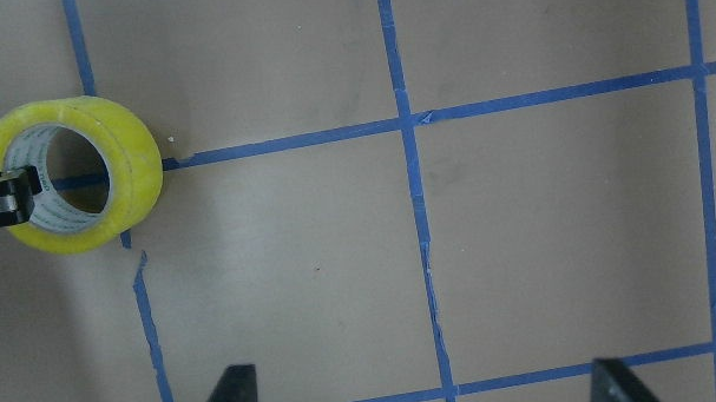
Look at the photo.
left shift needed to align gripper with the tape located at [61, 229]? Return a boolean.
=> True
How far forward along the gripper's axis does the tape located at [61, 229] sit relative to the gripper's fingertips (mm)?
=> 252
